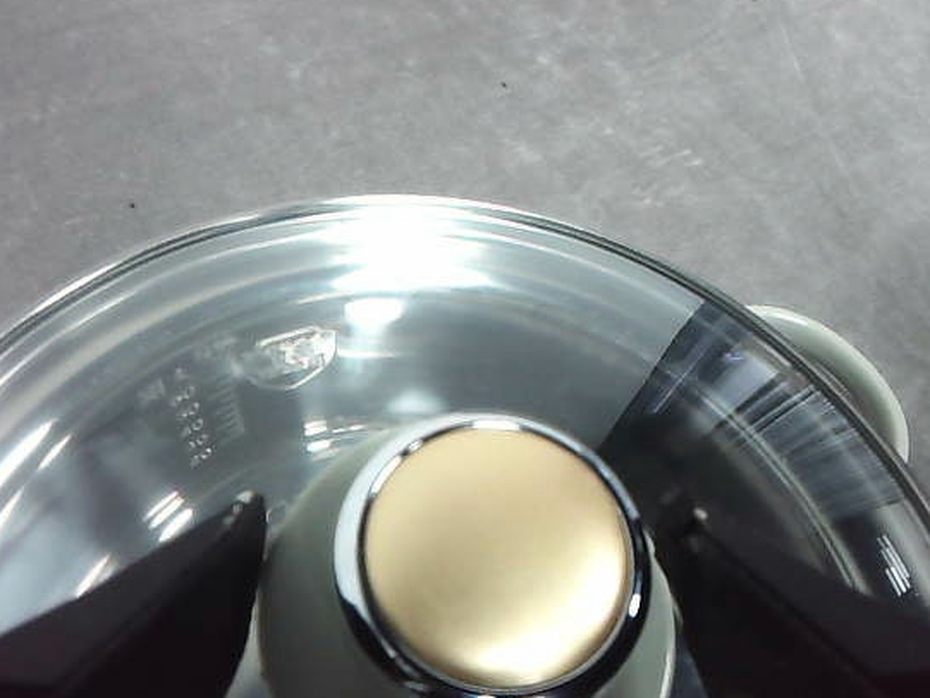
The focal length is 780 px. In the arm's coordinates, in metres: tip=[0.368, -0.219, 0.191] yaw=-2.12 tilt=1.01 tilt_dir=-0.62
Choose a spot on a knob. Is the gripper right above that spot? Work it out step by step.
Knob: pixel (492, 564)
Going straight down, the gripper lands at: (462, 518)
Offset right in the image ~ 0.001 m
Offset up in the image ~ -0.017 m
Image right, in the arm's axes = (cos(yaw), sin(yaw)) = (cos(-2.12), sin(-2.12)) = (-0.522, -0.853)
Image up, in the arm's axes = (-sin(yaw), cos(yaw)) = (0.853, -0.522)
Move = offset right * image right + offset up * image up = 0.001 * (-0.522, -0.853) + (-0.017) * (0.853, -0.522) = (-0.015, 0.008) m
Target = tip + move = (0.368, -0.219) + (-0.015, 0.008) = (0.353, -0.211) m
Length of the move = sqrt((-0.015)**2 + 0.008**2) = 0.017 m
Lined up (within 0.02 m)? 0.017 < 0.02, so yes
